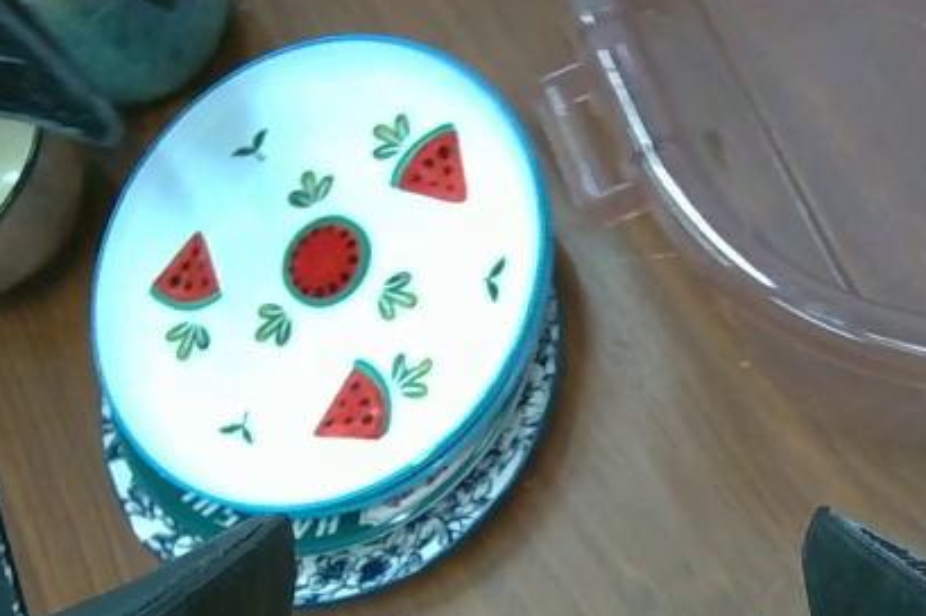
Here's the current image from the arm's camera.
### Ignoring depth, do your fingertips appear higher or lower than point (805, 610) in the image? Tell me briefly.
In the image, the fingertips appear higher than point (805, 610).

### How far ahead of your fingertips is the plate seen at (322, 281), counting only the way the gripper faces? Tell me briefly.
To be level with the plate seen at (322, 281), the gripper must still advance 20.3 cm.

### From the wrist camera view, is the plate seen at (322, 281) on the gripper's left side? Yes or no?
Yes.

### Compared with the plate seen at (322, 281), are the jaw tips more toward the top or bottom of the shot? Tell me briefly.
The jaw tips are closer to the bottom edge than the plate seen at (322, 281).

